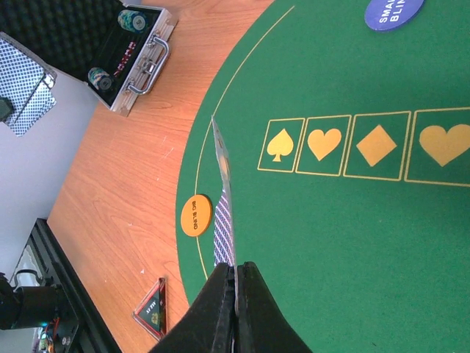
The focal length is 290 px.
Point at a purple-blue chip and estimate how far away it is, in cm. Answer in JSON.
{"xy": [385, 15], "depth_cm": 24.8}
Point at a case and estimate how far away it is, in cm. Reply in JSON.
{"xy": [77, 36], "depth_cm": 61.7}
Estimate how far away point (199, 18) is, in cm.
47.3
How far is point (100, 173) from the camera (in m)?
0.549
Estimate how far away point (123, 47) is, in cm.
60.7
